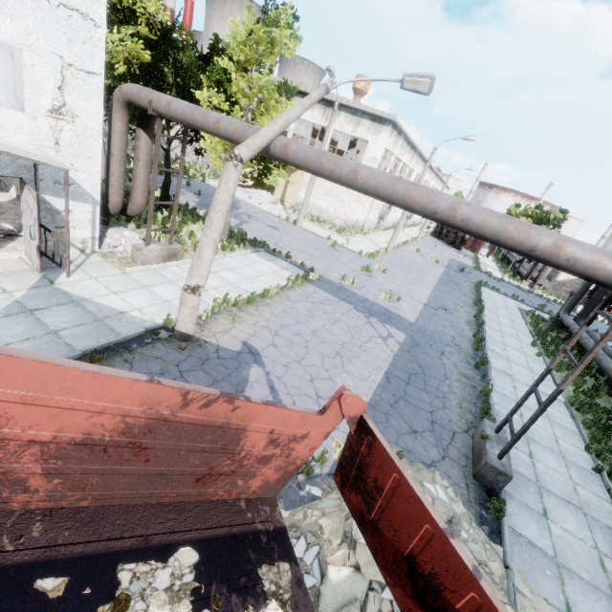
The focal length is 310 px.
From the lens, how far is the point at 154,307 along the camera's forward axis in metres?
8.92

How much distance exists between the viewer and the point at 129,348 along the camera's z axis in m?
7.18

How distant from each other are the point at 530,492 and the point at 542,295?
3367 centimetres

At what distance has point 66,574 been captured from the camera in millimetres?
2127

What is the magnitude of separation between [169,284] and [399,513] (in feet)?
31.4

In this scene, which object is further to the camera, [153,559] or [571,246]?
[571,246]

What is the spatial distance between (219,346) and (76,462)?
20.0ft

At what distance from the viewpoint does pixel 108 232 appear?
37.2ft

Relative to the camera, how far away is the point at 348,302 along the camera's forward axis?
14102mm

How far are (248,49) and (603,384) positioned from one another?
70.1ft

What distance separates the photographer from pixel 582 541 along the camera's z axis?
6.51m

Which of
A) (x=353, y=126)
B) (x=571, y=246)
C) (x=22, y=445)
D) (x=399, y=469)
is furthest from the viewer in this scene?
(x=353, y=126)

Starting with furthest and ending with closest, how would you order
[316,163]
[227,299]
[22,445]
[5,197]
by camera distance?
[5,197]
[227,299]
[316,163]
[22,445]

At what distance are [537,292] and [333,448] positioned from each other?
1589 inches

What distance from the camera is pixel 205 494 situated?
3.15 metres

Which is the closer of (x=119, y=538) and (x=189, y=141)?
(x=119, y=538)

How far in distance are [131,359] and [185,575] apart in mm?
5388

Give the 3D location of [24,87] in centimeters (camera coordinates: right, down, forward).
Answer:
(-681, -528, 739)

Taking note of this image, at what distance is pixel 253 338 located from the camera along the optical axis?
9141 mm

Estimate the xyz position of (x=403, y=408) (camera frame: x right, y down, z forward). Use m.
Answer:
(2.70, 2.86, 8.51)

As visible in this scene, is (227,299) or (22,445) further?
(227,299)

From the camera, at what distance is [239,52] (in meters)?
11.9

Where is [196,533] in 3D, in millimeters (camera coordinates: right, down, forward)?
(-1029, 2135, 2877)
